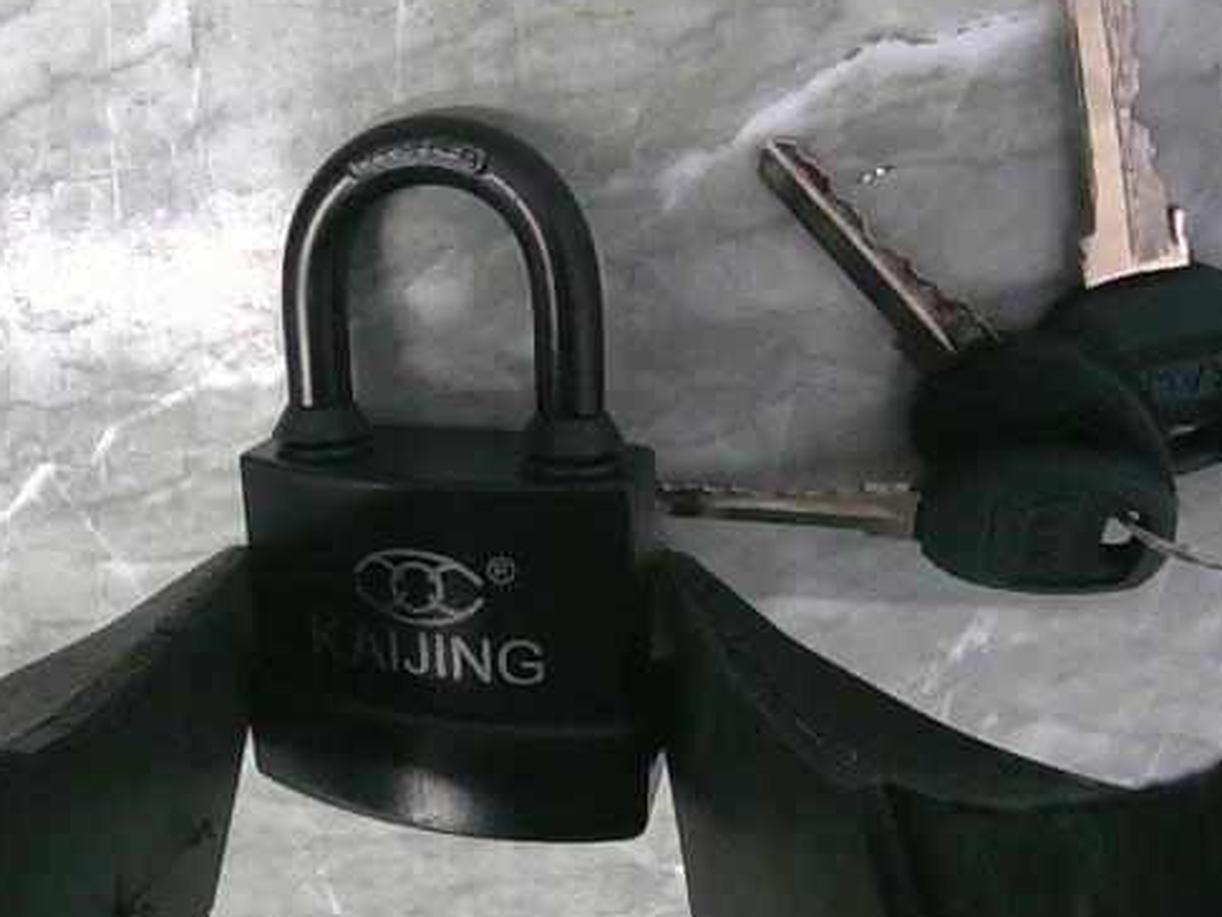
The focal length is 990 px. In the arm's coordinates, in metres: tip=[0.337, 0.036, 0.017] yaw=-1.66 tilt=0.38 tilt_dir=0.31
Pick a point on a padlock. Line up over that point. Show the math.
Padlock: pixel (459, 678)
Going straight down, the gripper lands at: (456, 568)
Gap right in the image ≈ 0.005 m
Gap up in the image ≈ 0.001 m
Image right, in the arm's axes = (cos(yaw), sin(yaw)) = (cos(-1.66), sin(-1.66)) = (-0.089, -0.996)
Image up, in the arm's axes = (-sin(yaw), cos(yaw)) = (0.996, -0.089)
Move = gap right × image right + gap up × image up = 0.005 × (-0.089, -0.996) + 0.001 × (0.996, -0.089) = (0.001, -0.005) m
Goal = tip + move = (0.337, 0.036) + (0.001, -0.005) = (0.338, 0.031) m
Distance to move = √(0.001² + (-0.005)²) = 0.005 m
Lined up before the move (within 0.02 m)? 0.005 < 0.02, so yes
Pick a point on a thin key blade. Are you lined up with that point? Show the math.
Thin key blade: pixel (936, 326)
Going straight down, the gripper lands at: (456, 568)
Gap right in the image ≈ 0.060 m
Gap up in the image ≈ 0.043 m
Image right, in the arm's axes = (cos(yaw), sin(yaw)) = (cos(-1.66), sin(-1.66)) = (-0.089, -0.996)
Image up, in the arm's axes = (-sin(yaw), cos(yaw)) = (0.996, -0.089)
Move = gap right × image right + gap up × image up = 0.060 × (-0.089, -0.996) + 0.043 × (0.996, -0.089) = (0.037, -0.064) m
Goal = tip + move = (0.337, 0.036) + (0.037, -0.064) = (0.374, -0.028) m
Distance to move = √(0.037² + (-0.064)²) = 0.074 m
Lined up (within 0.02 m)? 0.074 ≥ 0.02, so no
